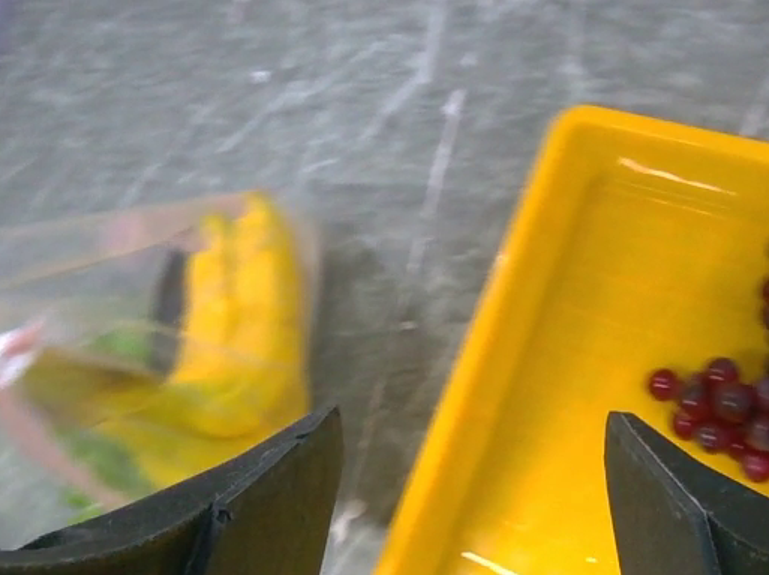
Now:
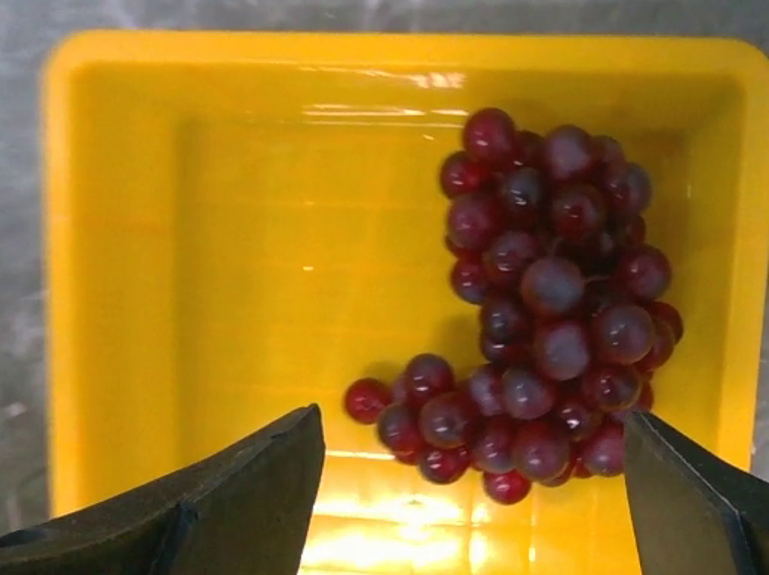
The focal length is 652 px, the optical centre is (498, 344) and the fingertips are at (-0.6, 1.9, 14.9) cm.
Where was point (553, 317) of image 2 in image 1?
out of view
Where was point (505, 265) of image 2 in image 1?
out of view
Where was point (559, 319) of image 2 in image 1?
out of view
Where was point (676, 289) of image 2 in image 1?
out of view
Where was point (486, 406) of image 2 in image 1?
[763, 401]
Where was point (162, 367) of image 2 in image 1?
[527, 322]
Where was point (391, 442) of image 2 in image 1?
[687, 408]
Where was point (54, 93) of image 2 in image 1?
[554, 136]
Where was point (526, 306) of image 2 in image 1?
out of view
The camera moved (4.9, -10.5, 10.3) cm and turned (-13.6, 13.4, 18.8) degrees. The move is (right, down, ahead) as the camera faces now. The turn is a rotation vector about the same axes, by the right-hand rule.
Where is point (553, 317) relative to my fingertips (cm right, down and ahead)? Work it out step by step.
Match in image 1: out of view, so can't triangulate
Depth by eye ~ 21.4 cm
Right of the camera = (x - centre x) * depth / focal length = (553 - 498) * 21.4 / 652 = 1.8 cm
Down from the camera = (y - centre y) * depth / focal length = (317 - 344) * 21.4 / 652 = -0.9 cm
Offset = (right, down, depth) - fingertips = (1.8, -0.9, 21.4) - (-0.6, 1.9, 14.9) = (2.4, -2.8, 6.5) cm
Between the fingers? no
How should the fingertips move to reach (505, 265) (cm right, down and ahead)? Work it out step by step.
Match in image 1: out of view, so can't triangulate
Depth by eye ~ 22.3 cm
Right of the camera = (x - centre x) * depth / focal length = (505 - 498) * 22.3 / 652 = 0.2 cm
Down from the camera = (y - centre y) * depth / focal length = (265 - 344) * 22.3 / 652 = -2.7 cm
Offset = (right, down, depth) - fingertips = (0.2, -2.7, 22.3) - (-0.6, 1.9, 14.9) = (0.8, -4.6, 7.4) cm
Between the fingers? no
